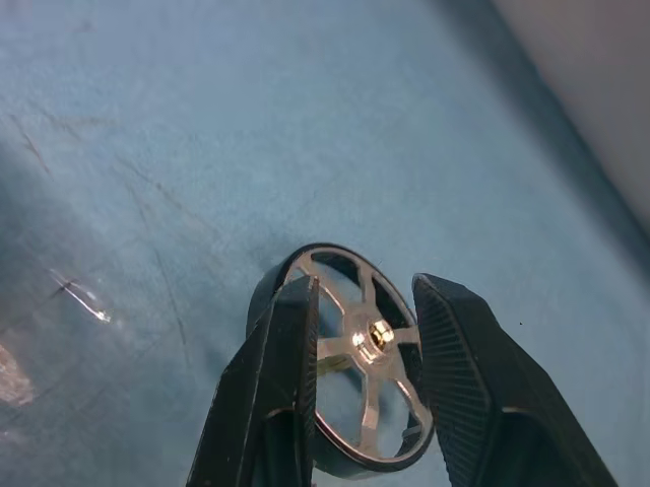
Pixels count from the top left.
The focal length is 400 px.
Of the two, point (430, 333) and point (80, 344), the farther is point (80, 344).
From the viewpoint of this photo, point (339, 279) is 0.15 meters away.
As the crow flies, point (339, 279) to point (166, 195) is 0.07 meters.
